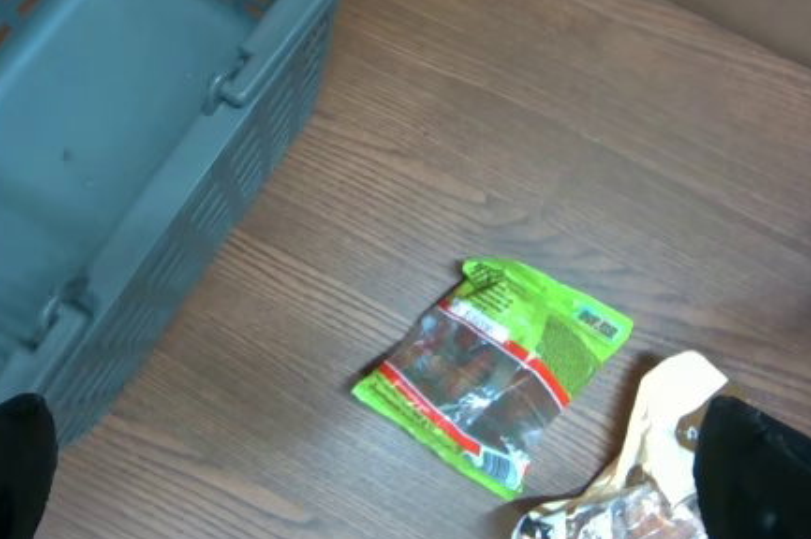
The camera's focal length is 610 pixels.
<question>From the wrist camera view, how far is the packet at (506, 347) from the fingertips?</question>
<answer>Around 14.5 inches</answer>
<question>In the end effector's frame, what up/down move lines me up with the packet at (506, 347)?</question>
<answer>Down by 8.2 inches</answer>
